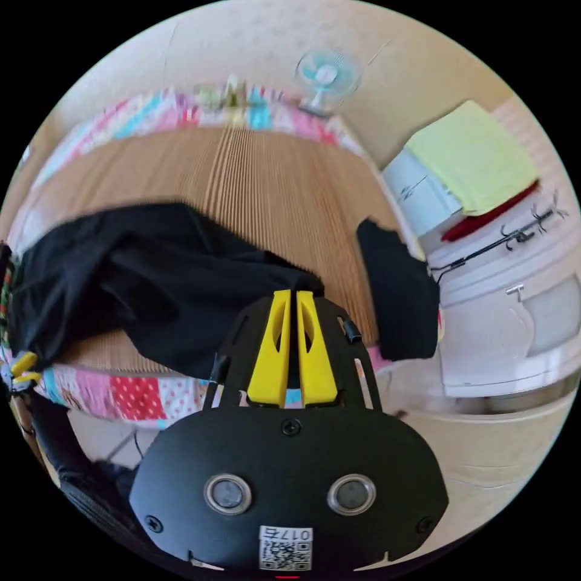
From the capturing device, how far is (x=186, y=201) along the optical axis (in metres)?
0.279

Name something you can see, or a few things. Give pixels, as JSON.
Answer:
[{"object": "pants", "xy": [157, 284]}]

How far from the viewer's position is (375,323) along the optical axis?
0.327 meters

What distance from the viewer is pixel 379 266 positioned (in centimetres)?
35.0

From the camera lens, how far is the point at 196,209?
0.972 ft
